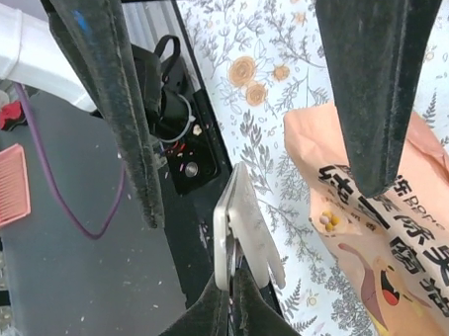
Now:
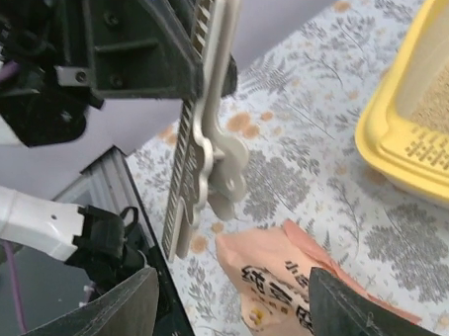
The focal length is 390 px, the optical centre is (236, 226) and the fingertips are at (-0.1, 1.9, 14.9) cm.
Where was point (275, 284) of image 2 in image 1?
[368, 201]
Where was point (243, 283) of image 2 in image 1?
[318, 182]
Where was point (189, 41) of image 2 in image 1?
out of view
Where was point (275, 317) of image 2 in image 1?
[355, 228]
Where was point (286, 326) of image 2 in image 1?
[367, 240]
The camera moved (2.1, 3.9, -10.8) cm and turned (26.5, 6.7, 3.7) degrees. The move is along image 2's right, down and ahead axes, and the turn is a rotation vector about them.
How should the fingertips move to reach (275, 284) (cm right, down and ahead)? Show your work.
Same point in image 1: (368, 201)
Lens distortion: small
Corrected for the turn = (368, 201) rotated by (-26.5, -6.7, -3.7) degrees = (330, 380)
Shift in y = 380 - 284 = 96 px
Pixels from centre = 380 - 226 = 154 px
Depth = (focal length * move down - pixels from centre * move ahead) / shift = (390 * 3.9 - 154 * (-10.8)) / 96 = (1521 - (-1663.2)) / 96 = 3184.2 / 96 = 33.2 cm
Right of the camera = (x - centre x) * depth / focal length = (275 - 236) * 33.2 / 390 = 3.3 cm
Down from the camera = (y - centre y) * depth / focal length = (284 - 226) * 33.2 / 390 = 4.9 cm
Offset = (right, down, depth) - fingertips = (3.3, 4.9, 33.2) - (-0.1, 1.9, 14.9) = (3.4, 3.0, 18.3) cm
Between the fingers? no
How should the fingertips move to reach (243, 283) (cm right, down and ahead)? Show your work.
Same point in image 1: (318, 182)
Lens distortion: small
Corrected for the turn = (318, 182) rotated by (-26.5, -6.7, -3.7) degrees = (277, 364)
Shift in y = 364 - 283 = 81 px
Pixels from centre = 364 - 226 = 138 px
Depth = (focal length * move down - pixels from centre * move ahead) / shift = (390 * 3.9 - 138 * (-10.8)) / 81 = (1521 - (-1490.4)) / 81 = 3011.4 / 81 = 37.2 cm
Right of the camera = (x - centre x) * depth / focal length = (243 - 236) * 37.2 / 390 = 0.7 cm
Down from the camera = (y - centre y) * depth / focal length = (283 - 226) * 37.2 / 390 = 5.4 cm
Offset = (right, down, depth) - fingertips = (0.7, 5.4, 37.2) - (-0.1, 1.9, 14.9) = (0.8, 3.5, 22.3) cm
Between the fingers? no
